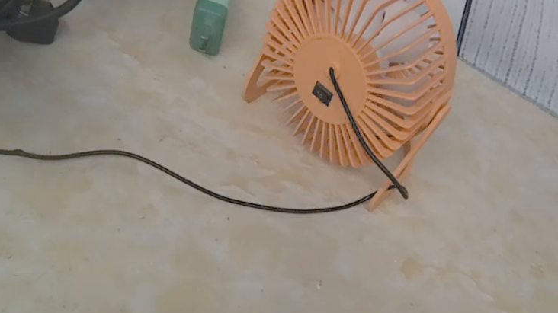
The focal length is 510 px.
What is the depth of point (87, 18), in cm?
42.0
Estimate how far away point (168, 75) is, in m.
0.408
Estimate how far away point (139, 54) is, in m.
0.413
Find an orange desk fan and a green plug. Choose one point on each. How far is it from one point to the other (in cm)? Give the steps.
Orange desk fan: at (360, 31), depth ~ 33.9 cm
Green plug: at (207, 24), depth ~ 41.6 cm
Difference across the image ~ 11.6 cm
Depth difference = 41.6 - 33.9 = 7.7 cm
Straight-line distance = sqrt(difference across the image**2 + depth difference**2) = sqrt(11.6**2 + 7.7**2) = 13.9 cm
